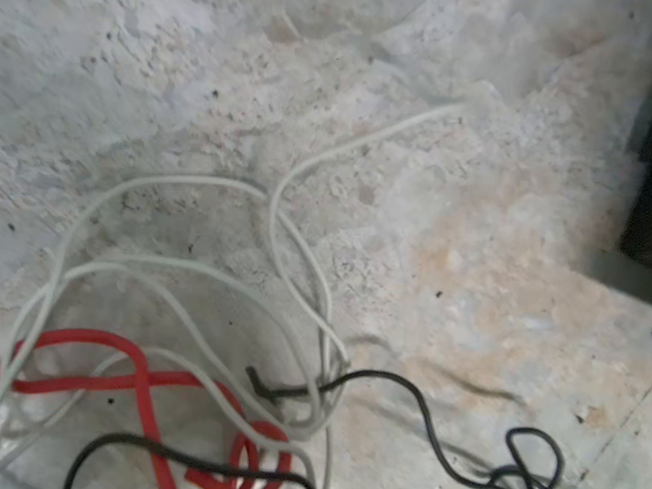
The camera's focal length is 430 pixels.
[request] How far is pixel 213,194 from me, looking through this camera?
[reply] Estimated at 0.108 m.
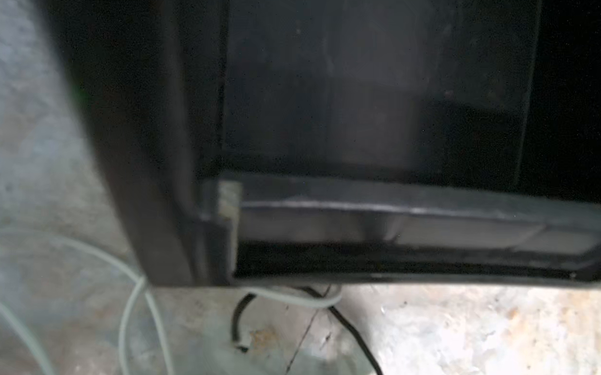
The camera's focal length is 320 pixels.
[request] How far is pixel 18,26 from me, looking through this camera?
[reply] Estimated at 0.081 m.
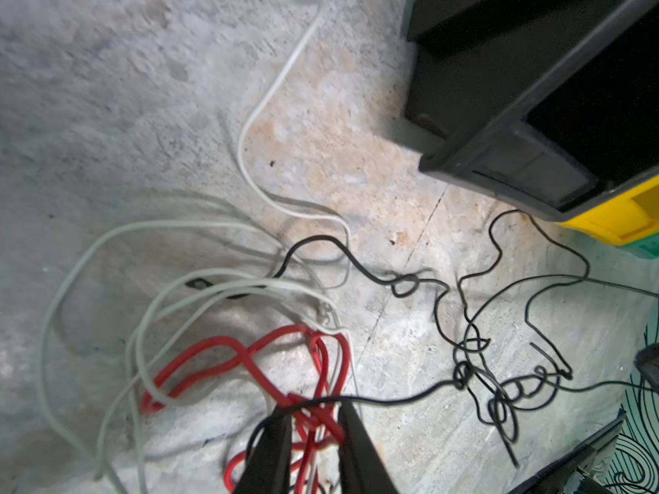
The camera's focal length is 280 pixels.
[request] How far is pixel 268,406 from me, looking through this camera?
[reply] Estimated at 0.114 m.
